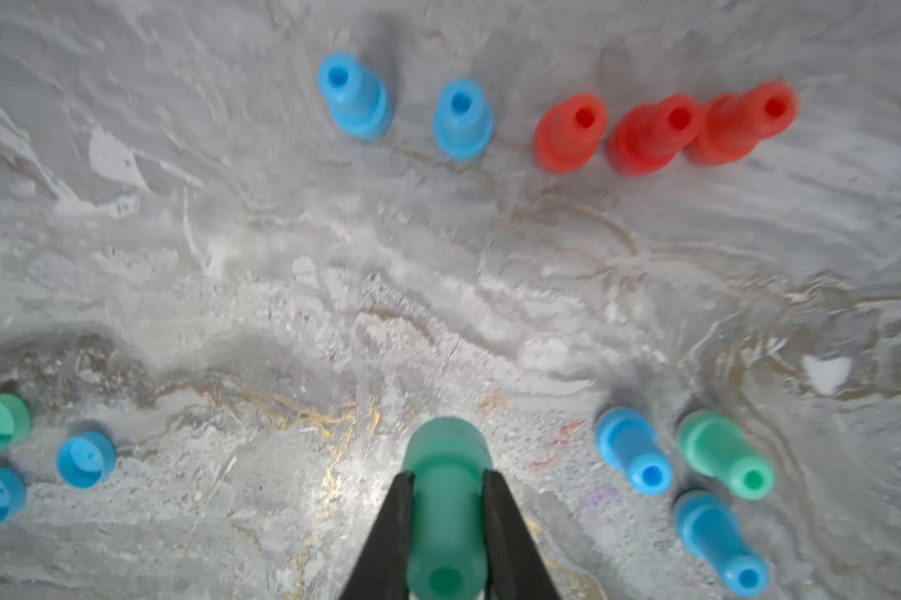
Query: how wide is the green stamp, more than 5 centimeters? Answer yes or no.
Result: no
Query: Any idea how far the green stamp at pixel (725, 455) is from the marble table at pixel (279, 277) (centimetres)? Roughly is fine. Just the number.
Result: 21
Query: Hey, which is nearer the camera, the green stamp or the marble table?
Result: green stamp
